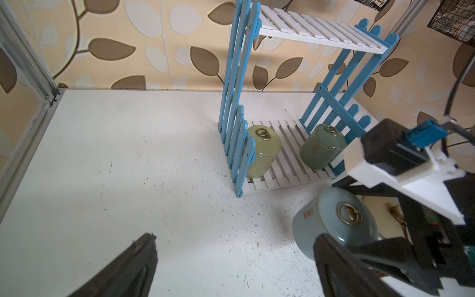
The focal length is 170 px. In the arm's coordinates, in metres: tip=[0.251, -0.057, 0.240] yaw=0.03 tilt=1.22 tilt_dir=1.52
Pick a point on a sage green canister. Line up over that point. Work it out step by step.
Sage green canister: at (325, 142)
Where the gripper would land: (206, 284)
Offset right in the image: about 0.236 m
Offset up in the image: about 0.238 m
Image right, in the arm's axes = (cos(yaw), sin(yaw)) = (cos(0.03), sin(0.03)) = (1.000, 0.030)
Image up, in the arm's axes = (-sin(yaw), cos(yaw)) = (-0.030, 1.000)
Move = offset right * image right + offset up * image up = 0.236 * (1.000, 0.030) + 0.238 * (-0.030, 1.000) = (0.229, 0.245) m
New position = tip + move = (0.251, -0.057) + (0.229, 0.245) = (0.480, 0.188) m
Distance to move = sqrt(0.229^2 + 0.245^2) = 0.335 m
Lined up to begin with (within 0.02 m)? 0.335 >= 0.02, so no
